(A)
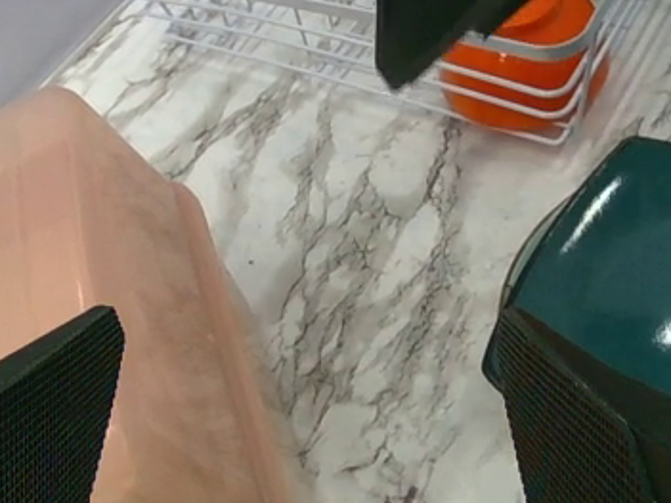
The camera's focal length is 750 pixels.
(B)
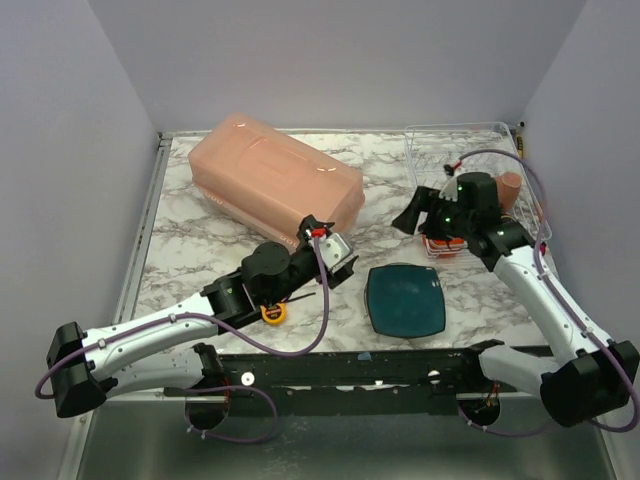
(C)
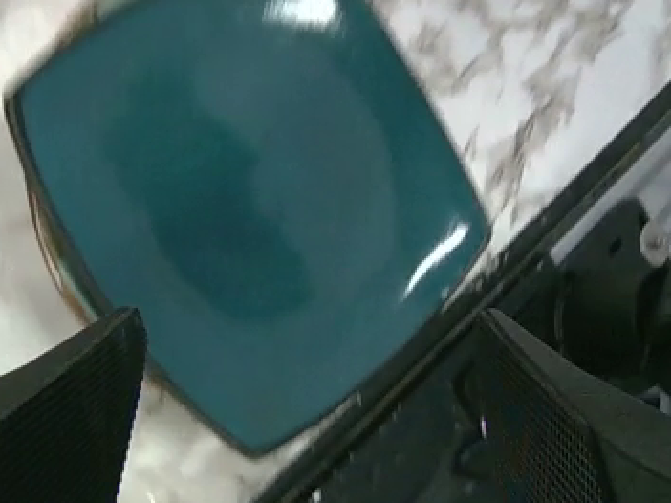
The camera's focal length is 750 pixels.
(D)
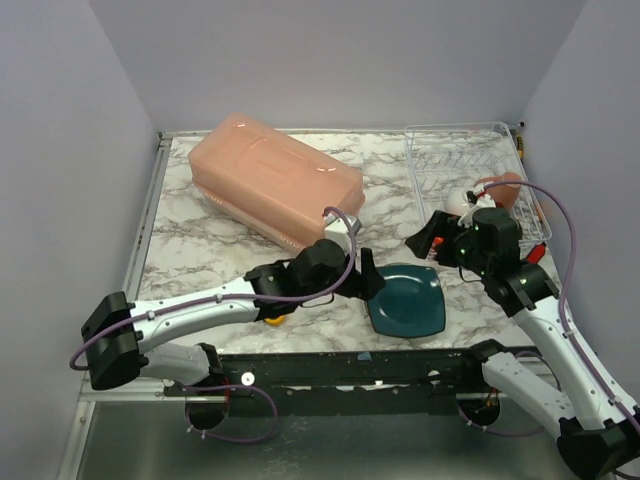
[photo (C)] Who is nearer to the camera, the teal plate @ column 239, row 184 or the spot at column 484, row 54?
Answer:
Looks like the teal plate @ column 239, row 184.
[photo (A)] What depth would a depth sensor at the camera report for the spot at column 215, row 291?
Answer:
0.354 meters, roughly.
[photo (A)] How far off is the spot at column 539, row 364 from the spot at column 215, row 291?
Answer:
~0.252 meters
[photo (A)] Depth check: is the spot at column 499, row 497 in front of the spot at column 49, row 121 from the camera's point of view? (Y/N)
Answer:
N
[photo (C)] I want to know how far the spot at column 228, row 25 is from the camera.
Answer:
It's about 0.313 meters away.
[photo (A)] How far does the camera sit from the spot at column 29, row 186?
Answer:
Depth: 0.294 meters.
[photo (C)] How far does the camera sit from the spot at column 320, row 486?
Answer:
0.360 meters from the camera.
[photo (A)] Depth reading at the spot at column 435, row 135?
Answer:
About 0.522 meters from the camera.
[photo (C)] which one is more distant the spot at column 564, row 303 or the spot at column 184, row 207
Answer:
The farther one is the spot at column 564, row 303.
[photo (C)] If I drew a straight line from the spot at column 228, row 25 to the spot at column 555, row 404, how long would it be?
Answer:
roughly 0.257 meters
